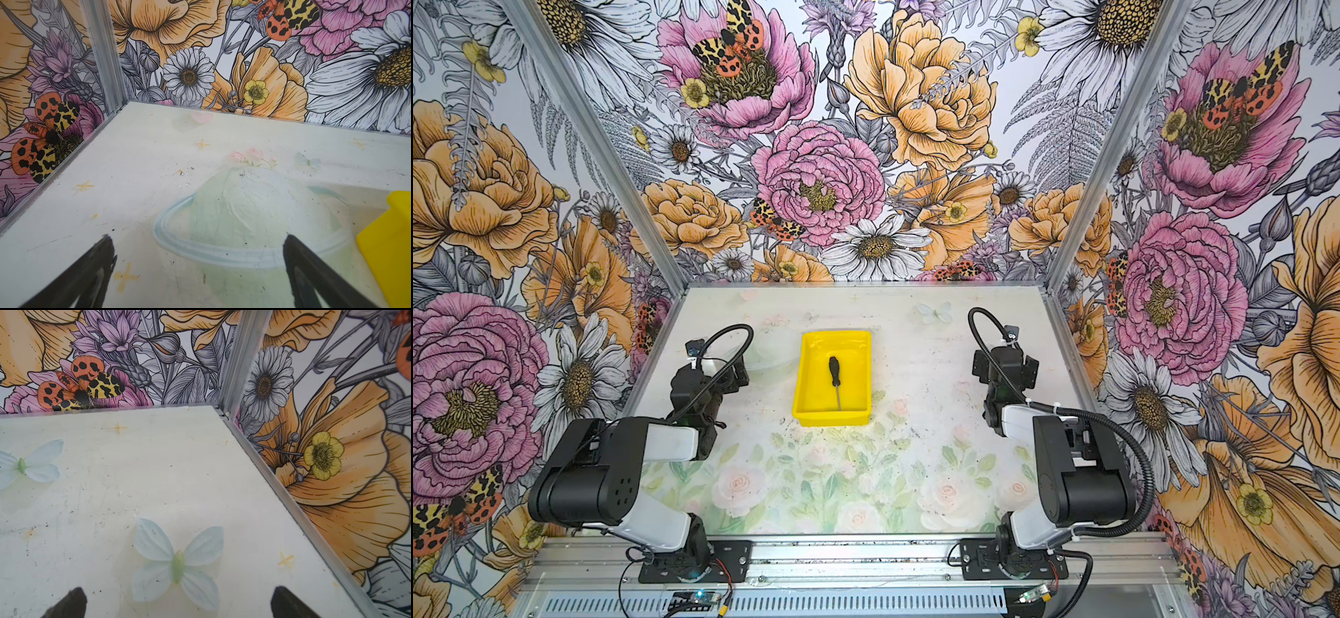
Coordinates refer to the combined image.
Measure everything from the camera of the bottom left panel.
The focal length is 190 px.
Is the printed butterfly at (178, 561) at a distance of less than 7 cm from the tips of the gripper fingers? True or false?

False

